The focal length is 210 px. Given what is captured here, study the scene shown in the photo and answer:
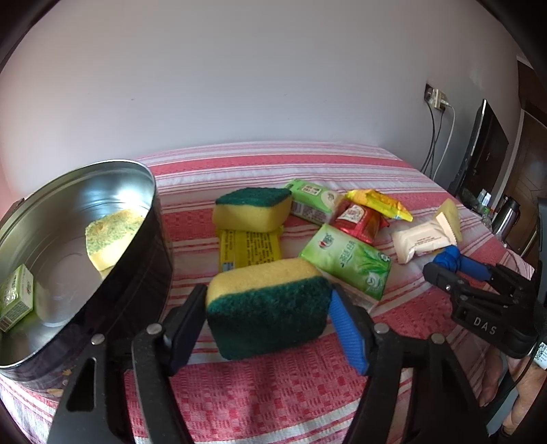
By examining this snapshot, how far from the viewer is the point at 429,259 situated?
0.610 feet

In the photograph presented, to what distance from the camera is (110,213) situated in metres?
0.203

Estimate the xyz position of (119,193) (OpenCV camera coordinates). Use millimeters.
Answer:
(-180, -49, 205)

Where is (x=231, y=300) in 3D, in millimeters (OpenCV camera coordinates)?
(-16, 30, 91)

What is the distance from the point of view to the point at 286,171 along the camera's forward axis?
323 mm

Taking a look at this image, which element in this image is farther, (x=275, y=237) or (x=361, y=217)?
(x=361, y=217)

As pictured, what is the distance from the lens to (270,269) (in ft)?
0.357

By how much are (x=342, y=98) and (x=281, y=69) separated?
7.09 inches

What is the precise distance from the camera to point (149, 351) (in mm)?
57

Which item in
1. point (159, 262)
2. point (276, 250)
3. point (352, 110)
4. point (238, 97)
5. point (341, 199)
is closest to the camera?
point (159, 262)

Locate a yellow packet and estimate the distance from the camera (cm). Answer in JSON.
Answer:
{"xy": [250, 249], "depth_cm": 16.0}

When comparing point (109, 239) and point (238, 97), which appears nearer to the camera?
point (109, 239)

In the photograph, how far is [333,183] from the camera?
0.302 m

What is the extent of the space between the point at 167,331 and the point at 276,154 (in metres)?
0.372

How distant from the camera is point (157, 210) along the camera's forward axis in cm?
13.2

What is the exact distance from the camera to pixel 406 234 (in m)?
0.190

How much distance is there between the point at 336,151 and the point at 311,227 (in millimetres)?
310

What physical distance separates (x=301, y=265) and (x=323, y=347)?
6.2cm

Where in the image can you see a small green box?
[15,302]

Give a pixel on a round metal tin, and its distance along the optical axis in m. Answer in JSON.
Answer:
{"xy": [103, 246], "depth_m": 0.137}

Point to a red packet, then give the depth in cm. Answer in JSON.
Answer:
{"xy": [359, 220], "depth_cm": 19.1}
